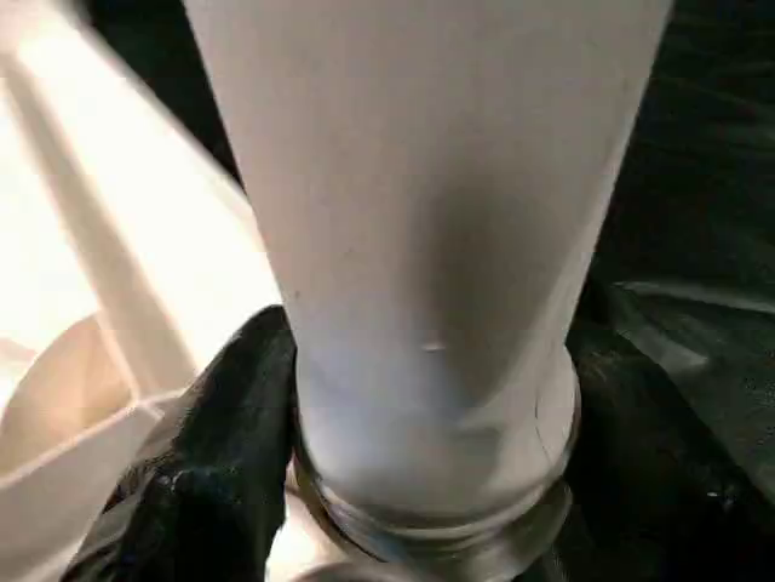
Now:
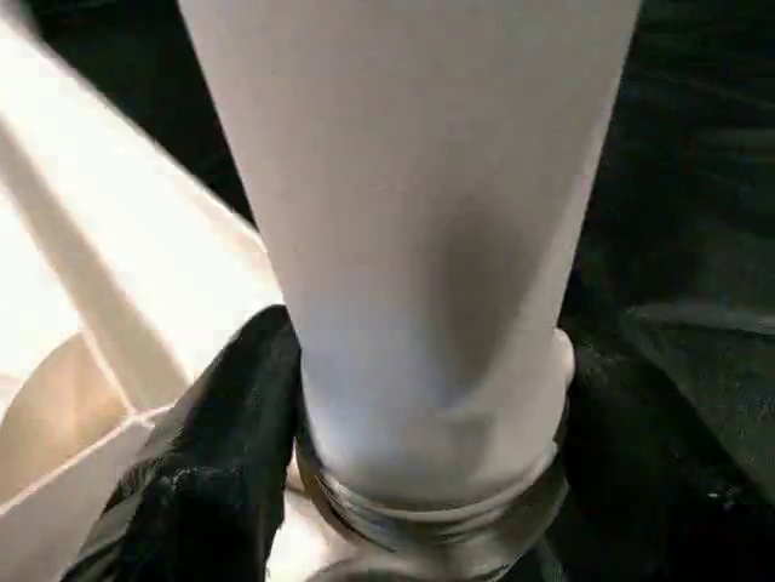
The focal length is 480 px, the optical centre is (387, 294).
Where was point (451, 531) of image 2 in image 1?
moved
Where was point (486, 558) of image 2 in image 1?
moved
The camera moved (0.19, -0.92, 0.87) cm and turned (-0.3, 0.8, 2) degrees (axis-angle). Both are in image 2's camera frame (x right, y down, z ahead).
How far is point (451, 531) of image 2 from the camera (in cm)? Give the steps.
Match in image 1: it moved, so can't triangulate
Depth by eye ≈ 8.2 cm
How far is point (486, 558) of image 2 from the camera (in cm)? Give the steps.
Match in image 1: it moved, so can't triangulate
Depth by eye ≈ 8.4 cm
